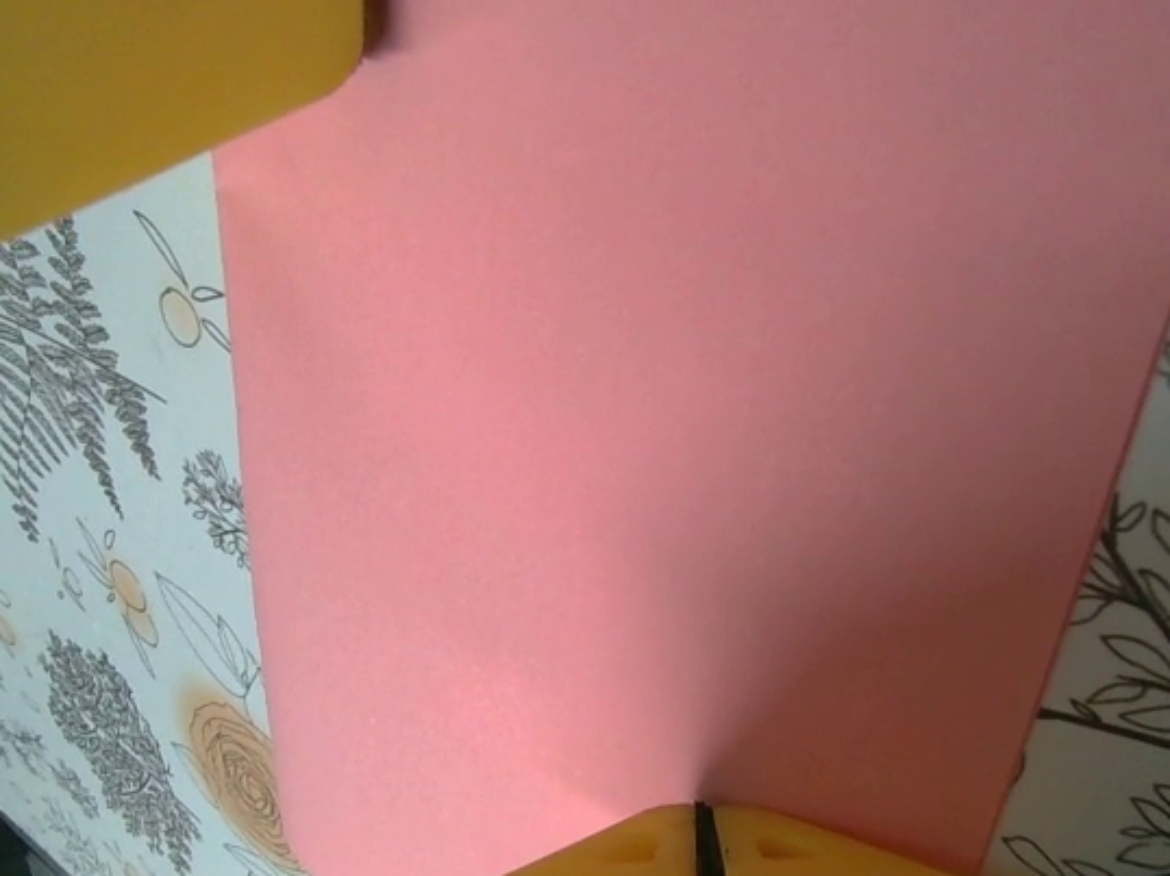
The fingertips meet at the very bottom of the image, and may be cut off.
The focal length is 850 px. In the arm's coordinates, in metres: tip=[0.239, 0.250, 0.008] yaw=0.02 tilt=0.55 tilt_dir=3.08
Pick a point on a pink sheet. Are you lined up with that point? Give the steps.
Pink sheet: pixel (699, 346)
Going straight down, the gripper lands at: (713, 843)
Error right in the picture: about 0.000 m
Error up in the picture: about 0.055 m
Picture right, in the arm's axes = (cos(yaw), sin(yaw)) = (cos(0.02), sin(0.02)) = (1.000, 0.020)
Picture up, in the arm's axes = (-sin(yaw), cos(yaw)) = (-0.020, 1.000)
Move = error right * picture right + error up * picture up = 0.000 * (1.000, 0.020) + 0.055 * (-0.020, 1.000) = (-0.001, 0.055) m
New position = tip + move = (0.239, 0.250) + (-0.001, 0.055) = (0.238, 0.305) m
Distance to move = sqrt((-0.001)^2 + 0.055^2) = 0.055 m
Lined up (within 0.02 m)? 0.055 >= 0.02, so no
